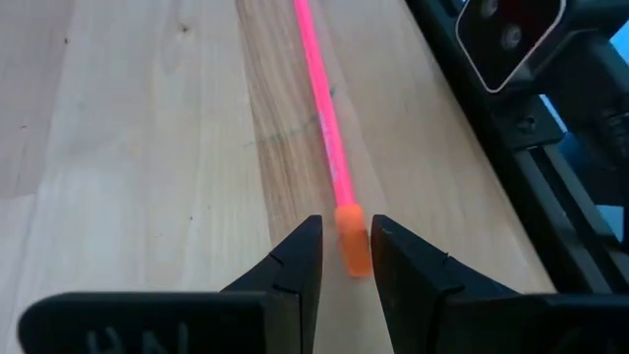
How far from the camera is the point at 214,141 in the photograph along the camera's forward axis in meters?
0.143

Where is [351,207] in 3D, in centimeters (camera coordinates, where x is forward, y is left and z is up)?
(12.0, -1.3, -1.0)

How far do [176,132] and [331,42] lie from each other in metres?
0.092

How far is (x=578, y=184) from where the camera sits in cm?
12.4

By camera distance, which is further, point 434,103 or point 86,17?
point 86,17

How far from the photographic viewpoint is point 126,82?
6.33 inches

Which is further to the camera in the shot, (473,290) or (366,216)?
(366,216)

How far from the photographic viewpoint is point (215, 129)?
5.74 inches

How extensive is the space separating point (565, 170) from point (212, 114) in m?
0.153

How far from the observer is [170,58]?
168 mm

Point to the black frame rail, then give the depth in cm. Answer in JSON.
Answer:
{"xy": [550, 198], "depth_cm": 12.3}

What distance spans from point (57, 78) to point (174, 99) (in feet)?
0.221

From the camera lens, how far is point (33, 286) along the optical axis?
0.379 ft

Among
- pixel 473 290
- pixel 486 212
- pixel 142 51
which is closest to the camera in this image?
pixel 473 290

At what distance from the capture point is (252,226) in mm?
124

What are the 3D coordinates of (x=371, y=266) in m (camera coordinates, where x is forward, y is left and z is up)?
(0.112, -0.019, -0.030)

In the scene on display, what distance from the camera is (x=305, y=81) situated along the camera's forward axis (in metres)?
0.158

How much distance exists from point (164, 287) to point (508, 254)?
127mm
